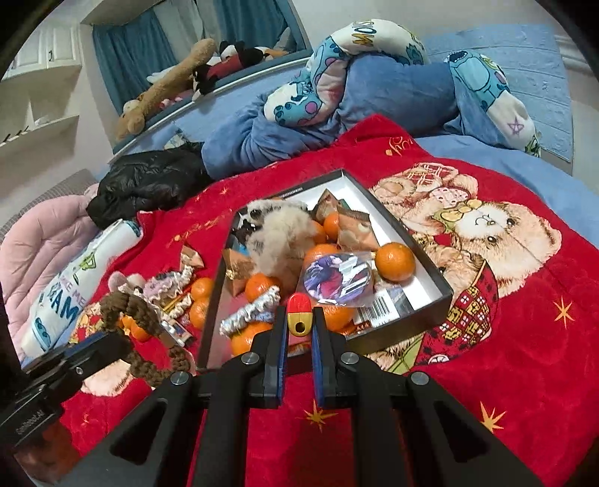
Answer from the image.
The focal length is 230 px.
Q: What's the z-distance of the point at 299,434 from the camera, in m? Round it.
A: 0.13 m
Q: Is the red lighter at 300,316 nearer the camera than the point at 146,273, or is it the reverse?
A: the red lighter at 300,316
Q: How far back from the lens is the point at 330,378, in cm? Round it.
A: 7 cm
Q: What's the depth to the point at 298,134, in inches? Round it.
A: 27 in
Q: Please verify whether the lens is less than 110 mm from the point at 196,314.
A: no
